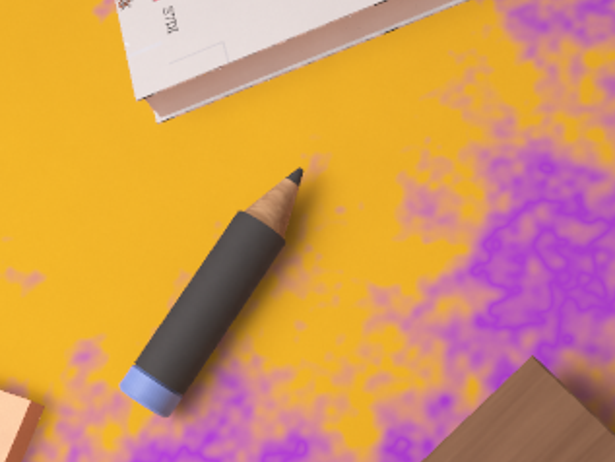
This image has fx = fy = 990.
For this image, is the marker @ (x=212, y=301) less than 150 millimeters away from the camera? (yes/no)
no

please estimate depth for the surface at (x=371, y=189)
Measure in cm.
About 33.1 centimeters from the camera.

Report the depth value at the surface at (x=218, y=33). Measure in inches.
It's 13.9 inches away.

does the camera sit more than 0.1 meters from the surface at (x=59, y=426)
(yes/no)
yes

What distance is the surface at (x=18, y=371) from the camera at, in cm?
The depth is 34.5 centimeters.

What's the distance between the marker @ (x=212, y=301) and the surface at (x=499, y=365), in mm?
Around 91 millimeters, point to point.

